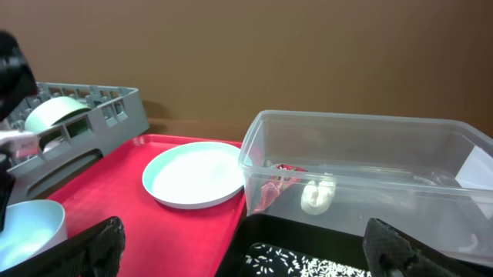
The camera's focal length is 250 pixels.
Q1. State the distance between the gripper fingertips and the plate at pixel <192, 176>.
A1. approx 35.7 centimetres

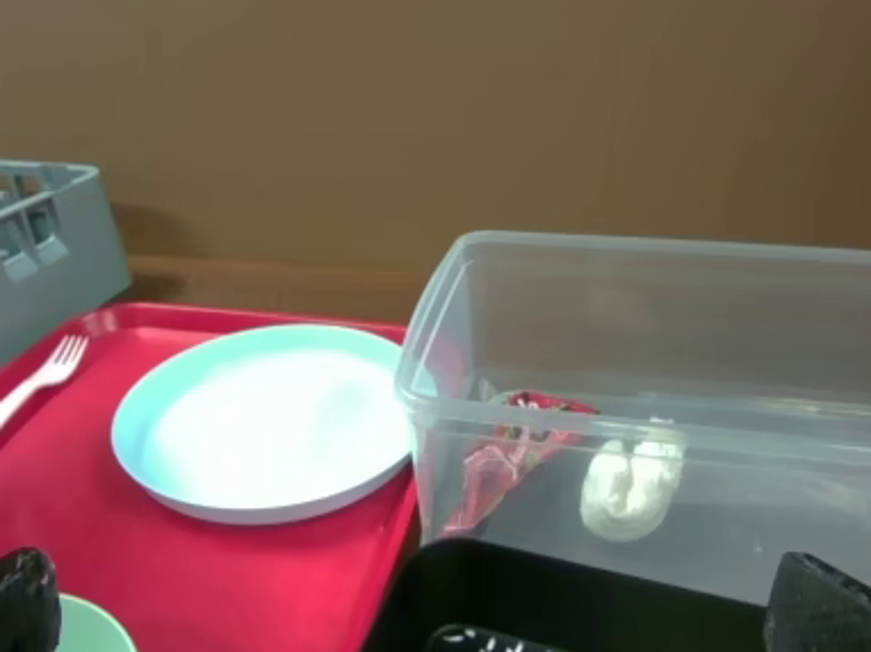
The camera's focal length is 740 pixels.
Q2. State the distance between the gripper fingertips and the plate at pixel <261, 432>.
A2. approx 35.3 centimetres

